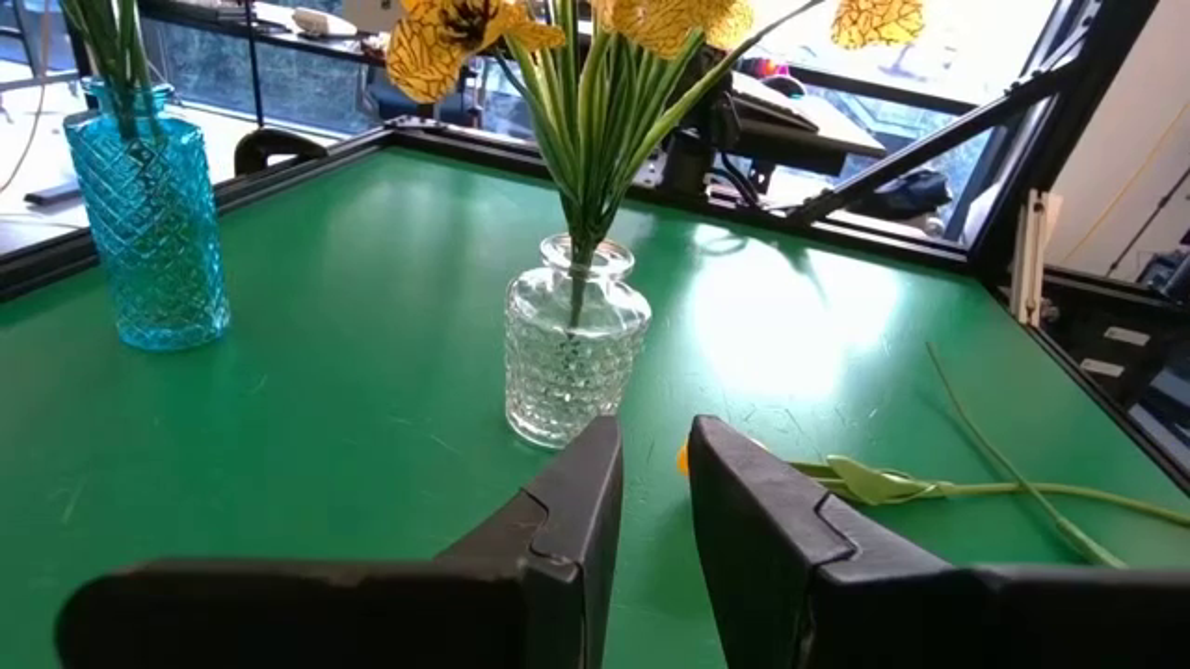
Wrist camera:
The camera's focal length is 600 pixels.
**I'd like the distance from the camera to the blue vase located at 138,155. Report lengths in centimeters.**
28.2

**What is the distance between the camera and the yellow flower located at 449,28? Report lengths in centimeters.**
13.3

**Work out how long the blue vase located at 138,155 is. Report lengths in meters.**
0.132

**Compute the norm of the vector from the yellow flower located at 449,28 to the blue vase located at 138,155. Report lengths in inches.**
9.4

